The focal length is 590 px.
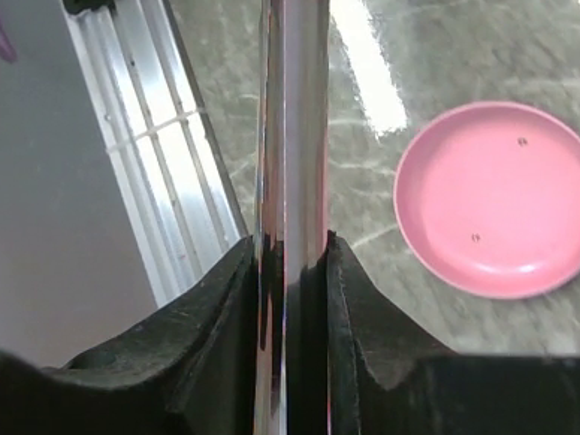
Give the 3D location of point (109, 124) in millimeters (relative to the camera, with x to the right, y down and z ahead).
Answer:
(-140, -73, 458)

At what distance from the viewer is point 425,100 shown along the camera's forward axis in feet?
1.160

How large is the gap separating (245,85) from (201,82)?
3.7 centimetres

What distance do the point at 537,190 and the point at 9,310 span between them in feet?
1.466

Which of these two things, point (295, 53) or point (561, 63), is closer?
point (295, 53)

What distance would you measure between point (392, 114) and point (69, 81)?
0.878 feet

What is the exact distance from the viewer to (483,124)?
12.63 inches

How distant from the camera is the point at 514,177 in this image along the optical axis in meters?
0.328

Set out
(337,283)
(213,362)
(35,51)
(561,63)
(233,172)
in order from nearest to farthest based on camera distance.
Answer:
1. (213,362)
2. (337,283)
3. (561,63)
4. (233,172)
5. (35,51)

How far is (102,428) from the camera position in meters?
0.048

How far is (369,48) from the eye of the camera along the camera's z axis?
0.364 metres

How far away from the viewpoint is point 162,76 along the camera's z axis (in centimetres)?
43.3

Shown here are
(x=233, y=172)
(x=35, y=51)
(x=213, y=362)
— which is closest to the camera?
(x=213, y=362)

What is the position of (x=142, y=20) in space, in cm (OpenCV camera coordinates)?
(-11.0, -14.8, 43.4)

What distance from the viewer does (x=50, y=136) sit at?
486 millimetres

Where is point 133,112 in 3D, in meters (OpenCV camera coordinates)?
(-0.119, -0.080, 0.447)

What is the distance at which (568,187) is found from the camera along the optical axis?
0.315m

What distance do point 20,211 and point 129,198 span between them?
0.119 m

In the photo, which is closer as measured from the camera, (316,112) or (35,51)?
(316,112)

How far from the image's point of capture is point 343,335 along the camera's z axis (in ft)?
0.289

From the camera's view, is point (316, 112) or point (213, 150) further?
point (213, 150)

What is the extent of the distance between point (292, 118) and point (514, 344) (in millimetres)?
284

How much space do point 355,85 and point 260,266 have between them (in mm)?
268
